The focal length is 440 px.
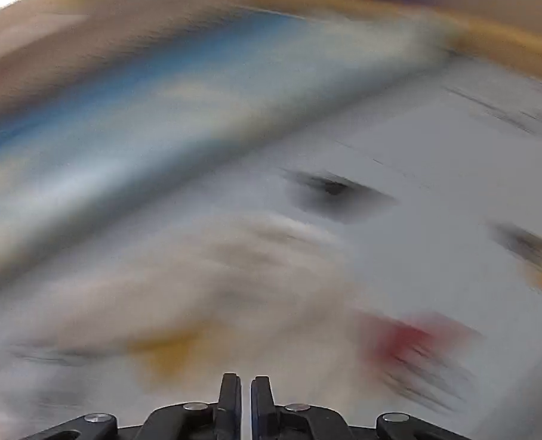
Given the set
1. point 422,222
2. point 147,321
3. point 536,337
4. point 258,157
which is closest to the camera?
point 536,337

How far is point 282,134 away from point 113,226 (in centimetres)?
18.7

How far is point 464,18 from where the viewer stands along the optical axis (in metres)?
0.59

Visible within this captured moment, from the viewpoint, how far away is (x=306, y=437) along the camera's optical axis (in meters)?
0.09

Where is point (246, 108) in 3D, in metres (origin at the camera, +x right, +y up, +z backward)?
(-0.026, 0.126, -0.491)

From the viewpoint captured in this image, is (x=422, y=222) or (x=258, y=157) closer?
(x=422, y=222)

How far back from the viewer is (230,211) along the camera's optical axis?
0.35 meters

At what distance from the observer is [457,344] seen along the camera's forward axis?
0.21 metres

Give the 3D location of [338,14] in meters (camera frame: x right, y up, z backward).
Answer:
(0.129, 0.393, -0.779)

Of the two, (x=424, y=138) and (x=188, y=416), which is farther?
(x=424, y=138)

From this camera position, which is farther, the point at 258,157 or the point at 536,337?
the point at 258,157

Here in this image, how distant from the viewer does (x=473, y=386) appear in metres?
0.19

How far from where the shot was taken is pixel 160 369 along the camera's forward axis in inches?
9.38

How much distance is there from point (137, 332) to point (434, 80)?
17.14 inches

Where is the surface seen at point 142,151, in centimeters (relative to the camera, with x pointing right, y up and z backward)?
(-13.2, 7.4, -45.1)

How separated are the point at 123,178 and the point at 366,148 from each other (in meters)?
0.23

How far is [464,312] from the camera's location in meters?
0.23

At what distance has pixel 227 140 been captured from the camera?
0.46 metres

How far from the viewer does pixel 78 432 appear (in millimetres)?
75

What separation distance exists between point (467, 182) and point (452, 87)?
19.9 centimetres

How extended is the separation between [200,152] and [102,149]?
139mm

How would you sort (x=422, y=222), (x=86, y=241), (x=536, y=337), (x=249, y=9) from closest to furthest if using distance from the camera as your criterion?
1. (x=536, y=337)
2. (x=422, y=222)
3. (x=86, y=241)
4. (x=249, y=9)

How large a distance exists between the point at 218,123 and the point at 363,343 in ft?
1.04
